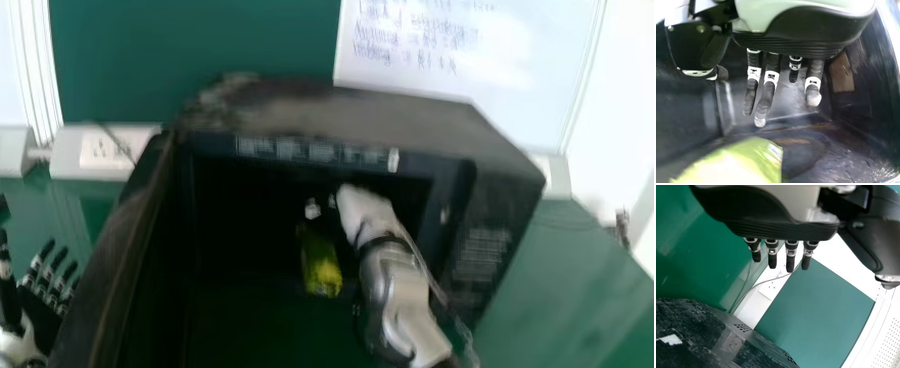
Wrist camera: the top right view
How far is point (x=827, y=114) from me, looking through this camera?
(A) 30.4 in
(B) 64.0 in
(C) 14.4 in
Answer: (C)
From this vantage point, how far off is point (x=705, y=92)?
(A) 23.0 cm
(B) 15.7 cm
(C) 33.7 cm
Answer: (C)
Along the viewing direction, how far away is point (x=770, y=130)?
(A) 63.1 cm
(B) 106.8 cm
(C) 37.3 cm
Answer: (C)
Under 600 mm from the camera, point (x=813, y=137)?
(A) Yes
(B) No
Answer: (A)
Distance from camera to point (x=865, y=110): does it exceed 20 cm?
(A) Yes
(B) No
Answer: (B)
